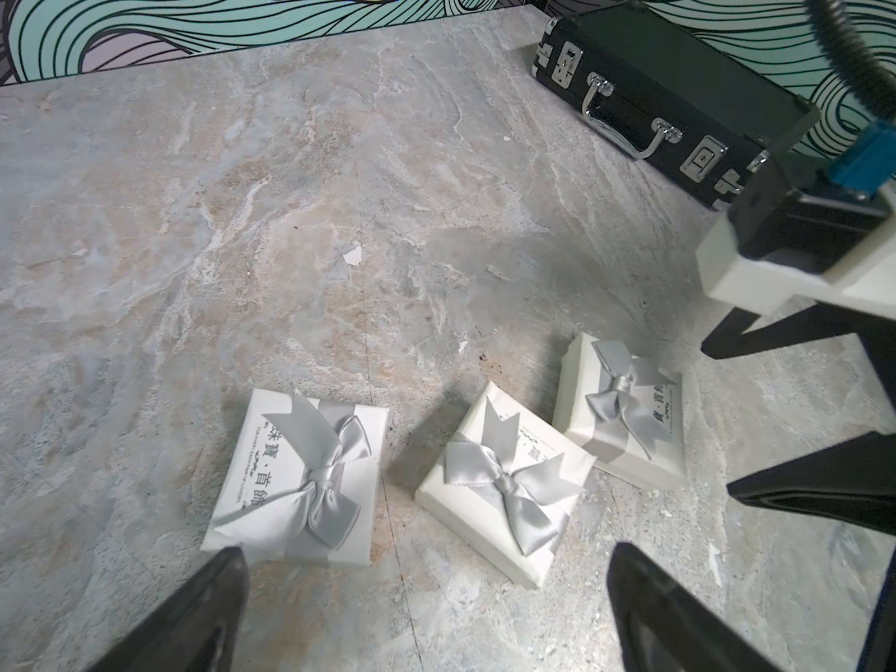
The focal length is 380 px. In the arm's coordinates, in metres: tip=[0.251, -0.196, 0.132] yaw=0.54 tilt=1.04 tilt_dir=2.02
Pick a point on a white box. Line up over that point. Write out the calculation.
White box: at (458, 505)
Going straight down, the gripper lands at: (388, 578)
Gap right in the picture ≈ 0.031 m
Gap up in the picture ≈ 0.030 m
Picture right, in the arm's axes = (cos(yaw), sin(yaw)) = (cos(0.54), sin(0.54)) = (0.858, 0.514)
Picture up, in the arm's axes = (-sin(yaw), cos(yaw)) = (-0.514, 0.858)
Move = gap right × picture right + gap up × picture up = 0.031 × (0.858, 0.514) + 0.030 × (-0.514, 0.858) = (0.011, 0.042) m
New position = tip + move = (0.251, -0.196) + (0.011, 0.042) = (0.262, -0.154) m
Distance to move = √(0.011² + 0.042²) = 0.043 m
Already lined up (within 0.02 m)? 0.043 ≥ 0.02, so no
